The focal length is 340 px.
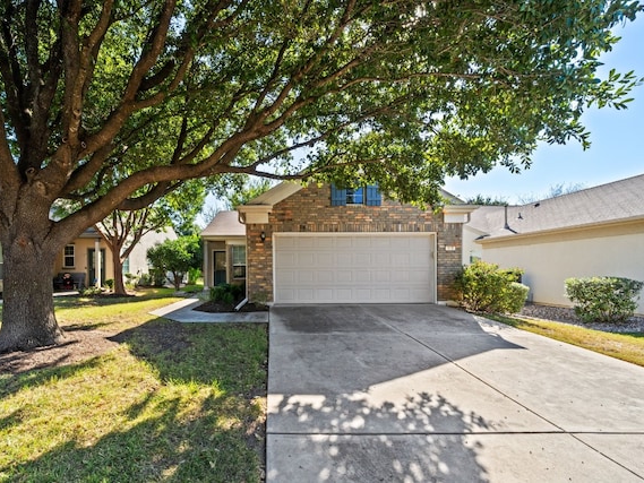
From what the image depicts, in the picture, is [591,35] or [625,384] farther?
[625,384]

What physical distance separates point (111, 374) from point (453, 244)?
9655 mm

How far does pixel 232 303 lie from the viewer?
10.4 metres

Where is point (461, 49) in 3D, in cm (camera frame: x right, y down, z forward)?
(165, -229, 405)

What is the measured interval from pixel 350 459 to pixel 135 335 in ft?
17.7

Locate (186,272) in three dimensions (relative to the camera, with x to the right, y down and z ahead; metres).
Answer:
(-7.80, 1.75, 19.40)

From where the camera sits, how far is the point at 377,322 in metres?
8.00

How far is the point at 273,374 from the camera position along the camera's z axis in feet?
14.8

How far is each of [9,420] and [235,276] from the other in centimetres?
1214

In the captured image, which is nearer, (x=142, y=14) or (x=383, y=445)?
(x=383, y=445)

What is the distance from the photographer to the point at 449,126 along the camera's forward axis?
272 inches

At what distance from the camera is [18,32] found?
19.4ft

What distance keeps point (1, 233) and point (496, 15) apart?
285 inches

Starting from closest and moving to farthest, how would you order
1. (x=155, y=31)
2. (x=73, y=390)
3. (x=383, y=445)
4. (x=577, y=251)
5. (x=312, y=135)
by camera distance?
(x=383, y=445)
(x=73, y=390)
(x=155, y=31)
(x=312, y=135)
(x=577, y=251)

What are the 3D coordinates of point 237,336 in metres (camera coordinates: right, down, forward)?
(-1.65, 1.84, 6.57)

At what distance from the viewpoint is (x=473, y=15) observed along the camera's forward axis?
11.7 ft

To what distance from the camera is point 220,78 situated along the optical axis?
6.41 m

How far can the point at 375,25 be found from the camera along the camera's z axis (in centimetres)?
461

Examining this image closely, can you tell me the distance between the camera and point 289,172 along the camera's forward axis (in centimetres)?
941

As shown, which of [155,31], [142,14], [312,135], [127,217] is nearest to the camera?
[155,31]

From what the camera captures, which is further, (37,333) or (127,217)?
(127,217)

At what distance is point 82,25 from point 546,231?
15.1 m

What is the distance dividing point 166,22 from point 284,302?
790 cm
